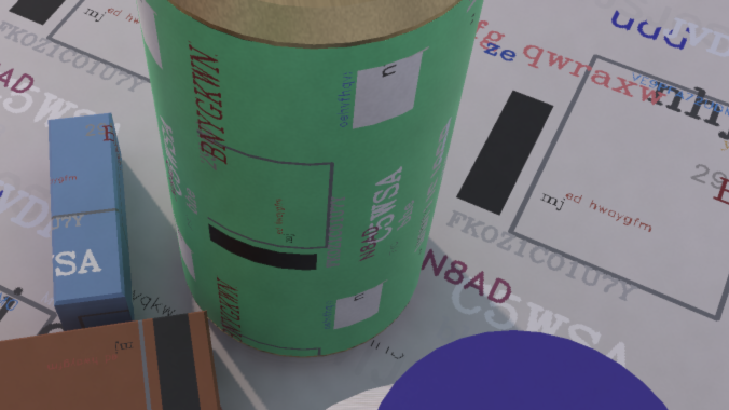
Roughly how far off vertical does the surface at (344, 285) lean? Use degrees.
0°

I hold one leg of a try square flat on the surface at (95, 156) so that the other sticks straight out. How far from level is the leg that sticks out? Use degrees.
90°

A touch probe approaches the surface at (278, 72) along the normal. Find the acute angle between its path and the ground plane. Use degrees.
0°

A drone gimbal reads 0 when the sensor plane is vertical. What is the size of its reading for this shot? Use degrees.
55°

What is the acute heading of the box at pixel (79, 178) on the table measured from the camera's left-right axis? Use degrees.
79°

